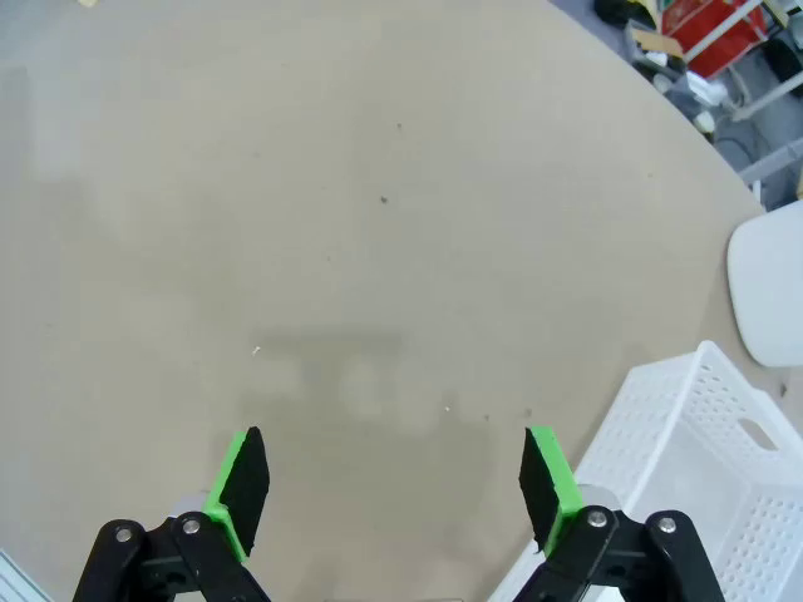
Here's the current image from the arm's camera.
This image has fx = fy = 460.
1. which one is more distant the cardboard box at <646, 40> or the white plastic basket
The cardboard box
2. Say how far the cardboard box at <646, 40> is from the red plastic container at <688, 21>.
10.1 inches
